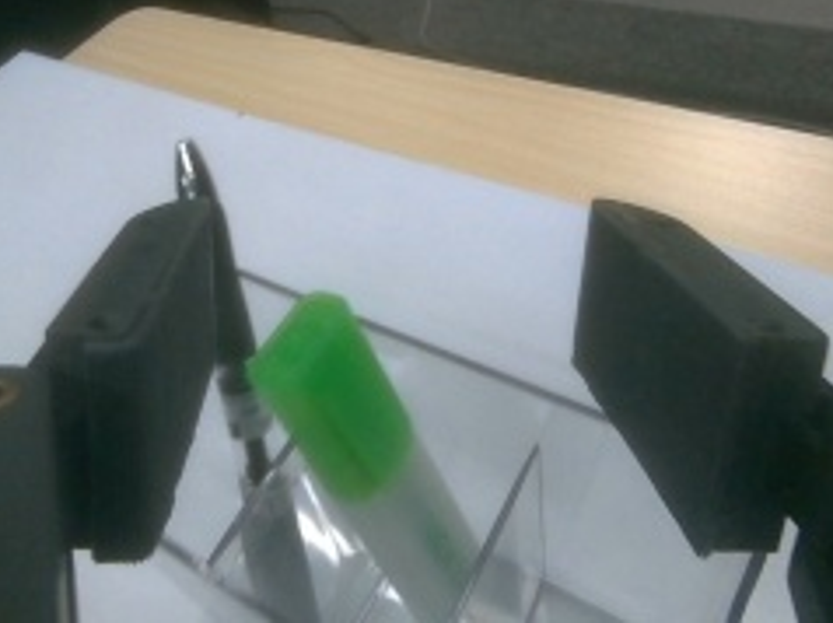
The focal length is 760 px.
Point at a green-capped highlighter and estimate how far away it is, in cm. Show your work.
Position in the image: (327, 390)
Opposite edges: (324, 489), (414, 435)
Span in the image = sqrt((414 - 324)^2 + (489 - 435)^2) = 105 px
Real span ≈ 2.2 cm
Distance = focal length * real span / span in the image = 760 * 2.2 / 105 = 15.9 cm
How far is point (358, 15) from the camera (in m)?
1.77
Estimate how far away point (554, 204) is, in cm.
32.2
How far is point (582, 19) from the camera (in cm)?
158.3
